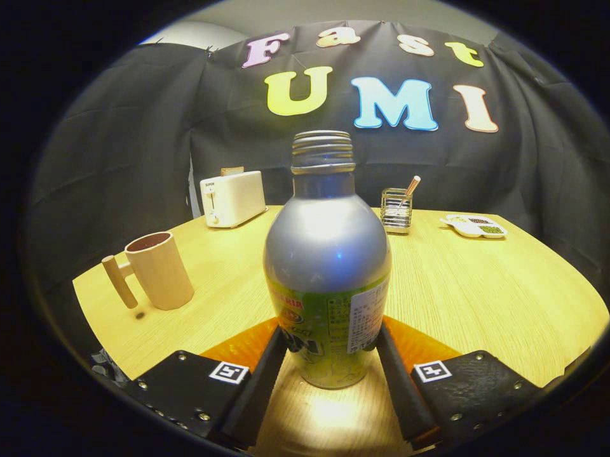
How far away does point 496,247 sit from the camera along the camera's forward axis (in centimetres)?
29.8

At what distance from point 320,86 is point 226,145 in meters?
0.55

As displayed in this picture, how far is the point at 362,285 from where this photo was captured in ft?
0.26

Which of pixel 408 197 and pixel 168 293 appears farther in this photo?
pixel 408 197

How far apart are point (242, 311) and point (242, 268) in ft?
0.40

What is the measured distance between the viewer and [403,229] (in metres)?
0.43

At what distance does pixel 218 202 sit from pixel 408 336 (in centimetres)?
58.8

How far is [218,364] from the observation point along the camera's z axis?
0.229 ft

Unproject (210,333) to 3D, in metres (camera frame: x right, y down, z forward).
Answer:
(-0.119, 0.140, 0.200)

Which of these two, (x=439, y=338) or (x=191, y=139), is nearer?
(x=439, y=338)

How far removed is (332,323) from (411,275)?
0.25m

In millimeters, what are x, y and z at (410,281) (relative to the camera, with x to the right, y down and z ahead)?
(152, 89, 265)

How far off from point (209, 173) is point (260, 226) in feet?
2.26

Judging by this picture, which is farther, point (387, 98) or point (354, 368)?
point (387, 98)

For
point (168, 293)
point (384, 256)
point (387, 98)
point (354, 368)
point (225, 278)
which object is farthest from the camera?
point (387, 98)

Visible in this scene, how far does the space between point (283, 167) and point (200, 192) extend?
1.858 ft

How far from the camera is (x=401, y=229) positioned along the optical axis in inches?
16.92

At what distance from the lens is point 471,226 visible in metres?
0.39

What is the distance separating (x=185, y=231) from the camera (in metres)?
0.68

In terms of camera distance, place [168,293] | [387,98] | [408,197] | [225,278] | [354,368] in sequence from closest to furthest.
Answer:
[354,368], [168,293], [225,278], [408,197], [387,98]

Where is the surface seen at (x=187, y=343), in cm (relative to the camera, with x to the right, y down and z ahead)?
(-14.9, 15.4, 18.3)

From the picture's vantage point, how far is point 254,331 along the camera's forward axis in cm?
11.6

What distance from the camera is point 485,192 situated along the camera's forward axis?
1.848ft
